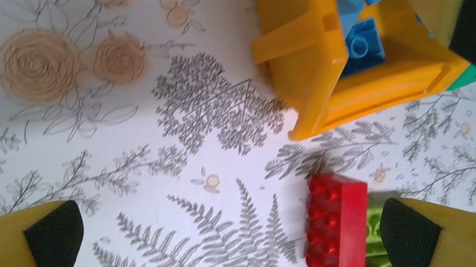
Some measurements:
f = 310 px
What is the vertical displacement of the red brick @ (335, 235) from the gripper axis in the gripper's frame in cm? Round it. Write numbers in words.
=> Down by eight centimetres
